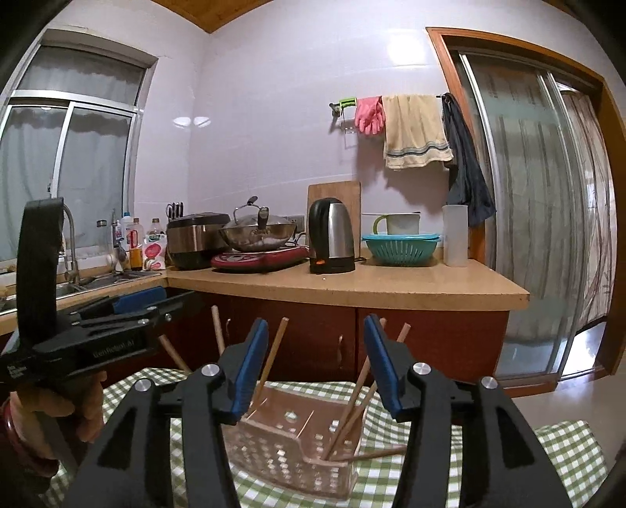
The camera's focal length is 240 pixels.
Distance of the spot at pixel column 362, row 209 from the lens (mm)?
1059mm
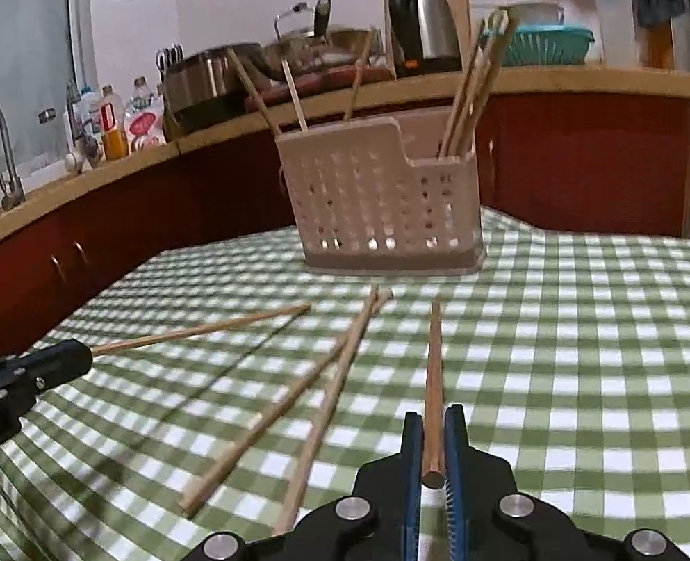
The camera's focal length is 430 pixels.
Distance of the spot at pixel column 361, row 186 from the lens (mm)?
376mm
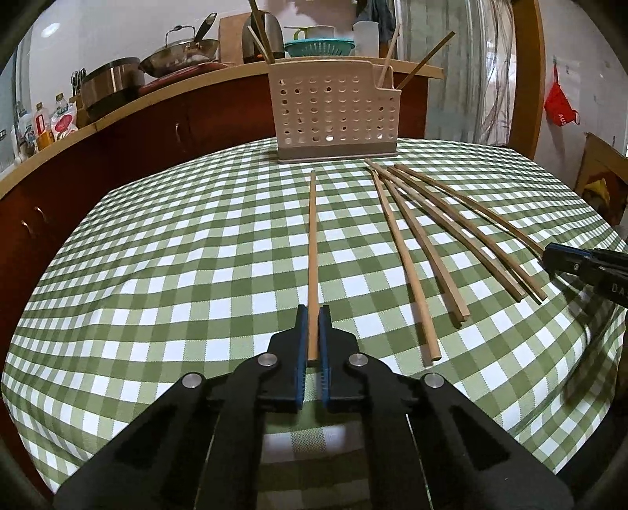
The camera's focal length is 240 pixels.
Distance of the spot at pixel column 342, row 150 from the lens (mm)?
320mm
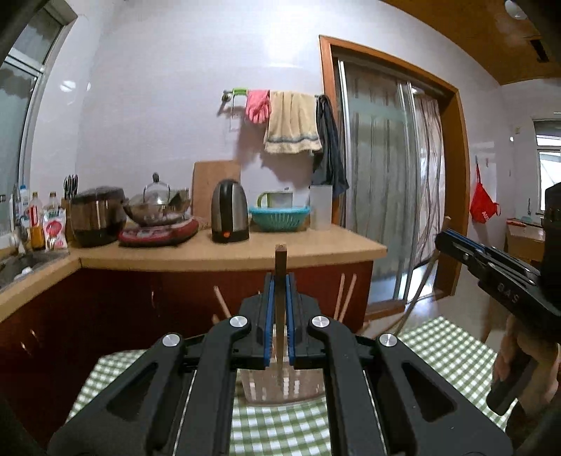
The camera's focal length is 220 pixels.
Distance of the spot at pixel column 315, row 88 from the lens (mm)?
1118mm
